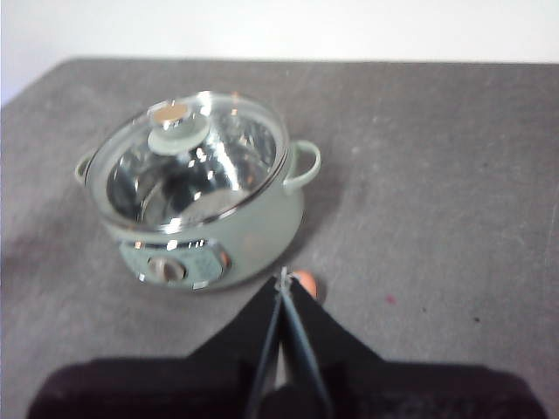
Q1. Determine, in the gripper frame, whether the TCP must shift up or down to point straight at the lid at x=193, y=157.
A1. down

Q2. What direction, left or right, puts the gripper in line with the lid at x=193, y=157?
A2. left

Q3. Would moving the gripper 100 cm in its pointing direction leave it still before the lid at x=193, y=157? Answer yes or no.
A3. no

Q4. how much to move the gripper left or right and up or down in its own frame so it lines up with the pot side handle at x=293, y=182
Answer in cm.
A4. 0.9 cm to the right, then 5.6 cm down

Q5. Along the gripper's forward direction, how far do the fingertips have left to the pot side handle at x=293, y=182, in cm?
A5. 29.3 cm

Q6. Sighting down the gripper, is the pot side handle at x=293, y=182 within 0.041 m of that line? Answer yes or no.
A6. no

